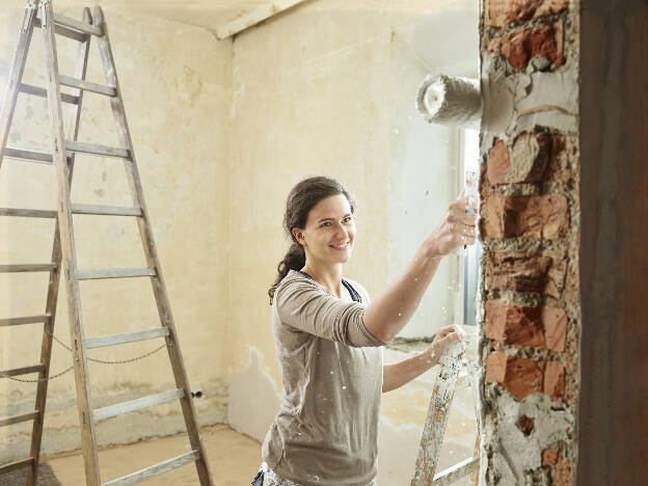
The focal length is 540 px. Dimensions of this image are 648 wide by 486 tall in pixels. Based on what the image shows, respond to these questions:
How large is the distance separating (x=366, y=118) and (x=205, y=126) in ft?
5.14

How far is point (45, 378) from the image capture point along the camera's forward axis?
8.33 feet

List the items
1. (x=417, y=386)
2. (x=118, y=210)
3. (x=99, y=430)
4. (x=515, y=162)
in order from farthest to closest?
(x=99, y=430) → (x=417, y=386) → (x=118, y=210) → (x=515, y=162)

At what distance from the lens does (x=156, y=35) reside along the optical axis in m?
3.78

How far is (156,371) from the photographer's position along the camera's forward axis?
12.5 ft

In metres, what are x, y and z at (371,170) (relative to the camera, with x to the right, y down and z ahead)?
(0.26, -0.39, 2.89)

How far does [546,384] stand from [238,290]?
3.31 m

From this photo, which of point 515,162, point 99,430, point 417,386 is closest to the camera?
point 515,162

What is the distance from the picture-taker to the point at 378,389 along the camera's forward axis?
1.56 m

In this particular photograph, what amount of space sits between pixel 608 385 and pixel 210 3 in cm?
348

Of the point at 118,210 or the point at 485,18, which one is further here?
the point at 118,210

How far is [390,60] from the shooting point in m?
2.78

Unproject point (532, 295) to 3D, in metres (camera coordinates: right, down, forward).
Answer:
(0.35, 0.09, 0.90)

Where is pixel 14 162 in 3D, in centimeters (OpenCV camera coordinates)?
(-191, -50, 330)

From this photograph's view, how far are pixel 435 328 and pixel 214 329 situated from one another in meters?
1.88

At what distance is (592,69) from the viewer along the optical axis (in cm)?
84

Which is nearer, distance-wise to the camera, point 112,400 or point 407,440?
point 407,440

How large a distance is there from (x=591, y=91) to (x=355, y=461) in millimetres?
1067

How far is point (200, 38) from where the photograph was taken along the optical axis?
3.98 m

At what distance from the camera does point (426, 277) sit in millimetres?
1052

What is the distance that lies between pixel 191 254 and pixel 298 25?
177cm

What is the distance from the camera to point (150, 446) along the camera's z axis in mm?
3705

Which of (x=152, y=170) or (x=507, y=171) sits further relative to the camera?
(x=152, y=170)
